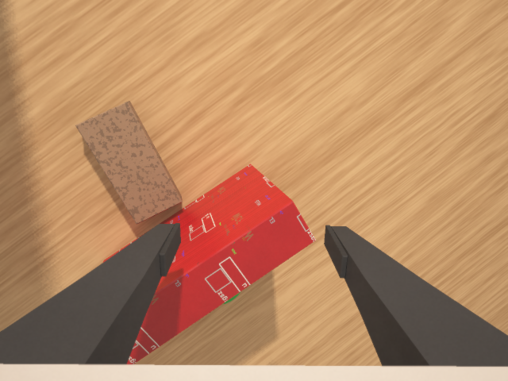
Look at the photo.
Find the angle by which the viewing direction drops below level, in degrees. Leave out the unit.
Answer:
68
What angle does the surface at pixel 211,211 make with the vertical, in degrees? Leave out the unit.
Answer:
0
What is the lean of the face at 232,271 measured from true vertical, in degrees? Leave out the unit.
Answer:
90
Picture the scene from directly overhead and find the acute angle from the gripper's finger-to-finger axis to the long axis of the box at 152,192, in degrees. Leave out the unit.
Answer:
65
